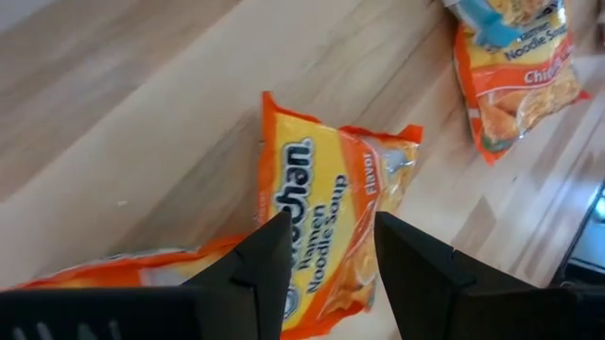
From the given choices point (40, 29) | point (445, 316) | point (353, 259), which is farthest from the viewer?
point (353, 259)

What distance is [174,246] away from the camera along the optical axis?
16.0 cm

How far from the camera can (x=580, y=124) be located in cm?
41.6

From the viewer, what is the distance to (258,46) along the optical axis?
169mm

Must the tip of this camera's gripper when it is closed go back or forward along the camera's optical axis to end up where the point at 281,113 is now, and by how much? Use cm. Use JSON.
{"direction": "forward", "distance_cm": 3.9}

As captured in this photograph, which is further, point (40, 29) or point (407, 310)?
point (40, 29)

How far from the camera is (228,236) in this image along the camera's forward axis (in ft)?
0.571

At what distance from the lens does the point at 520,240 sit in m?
0.369

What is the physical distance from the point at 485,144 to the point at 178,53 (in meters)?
0.254

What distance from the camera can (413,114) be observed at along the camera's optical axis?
241 millimetres

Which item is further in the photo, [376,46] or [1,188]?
[376,46]

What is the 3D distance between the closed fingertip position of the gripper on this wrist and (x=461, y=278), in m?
0.053

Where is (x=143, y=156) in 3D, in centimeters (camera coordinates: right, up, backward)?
(-7.8, 0.8, -14.6)

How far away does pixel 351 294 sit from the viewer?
19.5 cm

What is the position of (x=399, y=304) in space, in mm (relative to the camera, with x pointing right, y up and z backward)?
(26, -37, -85)

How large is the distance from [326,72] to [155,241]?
0.139 metres

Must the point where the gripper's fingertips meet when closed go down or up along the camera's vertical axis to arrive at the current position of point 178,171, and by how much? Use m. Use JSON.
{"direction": "up", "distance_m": 0.020}

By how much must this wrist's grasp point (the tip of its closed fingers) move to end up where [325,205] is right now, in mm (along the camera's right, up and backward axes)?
(1, 2, -51)

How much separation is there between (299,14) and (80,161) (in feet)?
0.450

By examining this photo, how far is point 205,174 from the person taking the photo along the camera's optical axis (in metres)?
0.163

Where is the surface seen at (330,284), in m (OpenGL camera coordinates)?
(0.015, -0.066, -0.179)

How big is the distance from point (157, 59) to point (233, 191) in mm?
76

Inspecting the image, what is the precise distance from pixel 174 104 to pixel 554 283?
52.3 cm

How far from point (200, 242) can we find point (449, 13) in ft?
0.837

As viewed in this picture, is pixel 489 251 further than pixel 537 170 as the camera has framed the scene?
No

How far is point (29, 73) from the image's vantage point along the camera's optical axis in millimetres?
121

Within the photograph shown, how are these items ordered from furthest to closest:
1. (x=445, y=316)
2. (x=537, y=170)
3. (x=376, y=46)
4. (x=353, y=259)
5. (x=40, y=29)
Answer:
(x=537, y=170) > (x=376, y=46) > (x=353, y=259) > (x=40, y=29) > (x=445, y=316)
